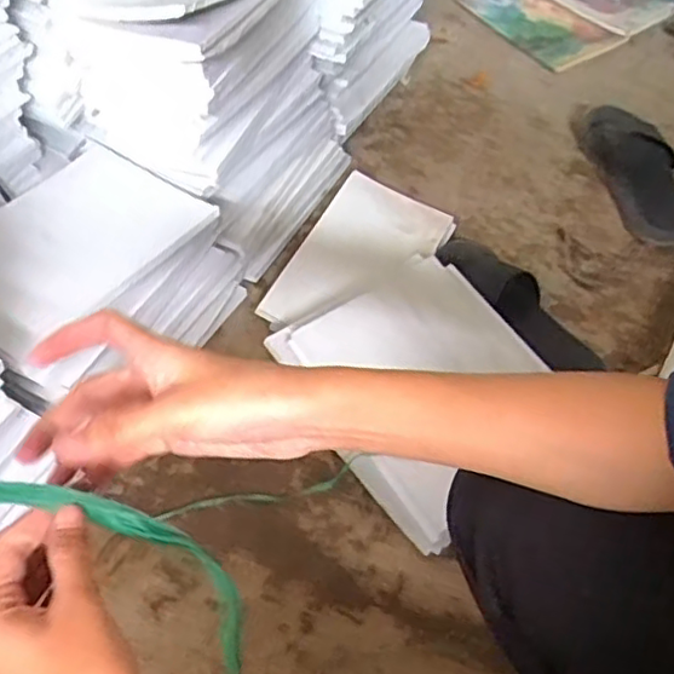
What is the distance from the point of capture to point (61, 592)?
29.3 cm

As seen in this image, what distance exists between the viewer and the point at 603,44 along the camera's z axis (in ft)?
4.325

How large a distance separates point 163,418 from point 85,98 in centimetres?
63.7

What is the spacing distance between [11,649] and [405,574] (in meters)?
0.499

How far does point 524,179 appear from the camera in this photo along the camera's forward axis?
1074mm

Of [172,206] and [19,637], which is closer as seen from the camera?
[19,637]

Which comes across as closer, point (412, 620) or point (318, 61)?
point (412, 620)

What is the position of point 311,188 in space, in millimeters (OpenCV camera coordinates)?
(-35, -207, 1017)

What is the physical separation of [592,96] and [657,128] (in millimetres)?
135

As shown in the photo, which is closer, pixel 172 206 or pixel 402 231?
pixel 172 206

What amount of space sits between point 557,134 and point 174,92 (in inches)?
25.66

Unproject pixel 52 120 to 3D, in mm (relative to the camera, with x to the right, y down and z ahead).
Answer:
(-329, -250, 859)

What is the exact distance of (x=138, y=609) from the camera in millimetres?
700

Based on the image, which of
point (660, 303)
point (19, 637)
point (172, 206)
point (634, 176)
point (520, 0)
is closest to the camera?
point (19, 637)

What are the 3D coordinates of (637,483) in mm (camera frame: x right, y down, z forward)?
(148, 72, 346)

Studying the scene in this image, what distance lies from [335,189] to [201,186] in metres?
0.264

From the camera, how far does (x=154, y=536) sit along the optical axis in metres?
0.361

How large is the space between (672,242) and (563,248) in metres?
0.160

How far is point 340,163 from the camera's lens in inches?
41.26

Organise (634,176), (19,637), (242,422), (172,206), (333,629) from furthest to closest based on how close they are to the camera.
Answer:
(634,176) → (172,206) → (333,629) → (242,422) → (19,637)

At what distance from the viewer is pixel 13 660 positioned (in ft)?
0.892

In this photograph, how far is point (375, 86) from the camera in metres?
1.109

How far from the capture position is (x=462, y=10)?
53.98 inches
